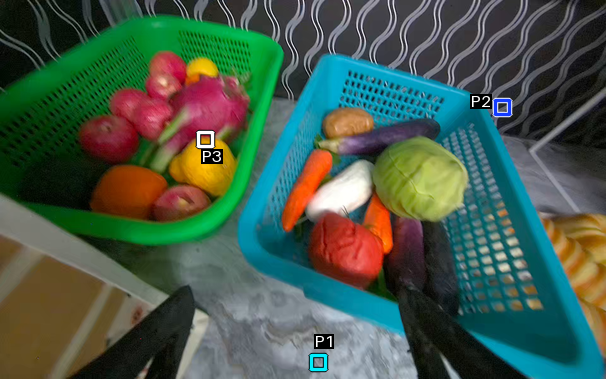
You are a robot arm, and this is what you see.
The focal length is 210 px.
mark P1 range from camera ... 203 millimetres
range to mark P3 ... 257 millimetres
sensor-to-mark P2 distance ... 476 millimetres
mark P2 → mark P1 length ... 604 millimetres
